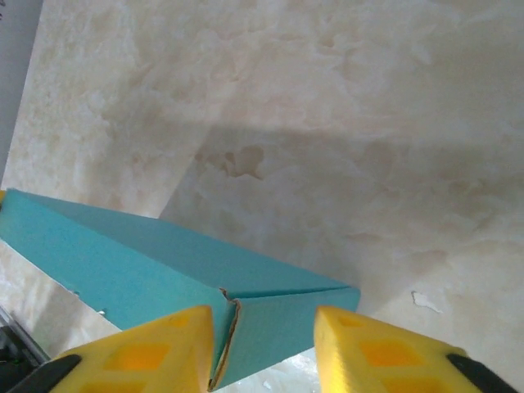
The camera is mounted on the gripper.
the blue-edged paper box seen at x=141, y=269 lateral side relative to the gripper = left
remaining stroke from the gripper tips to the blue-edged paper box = 32 mm
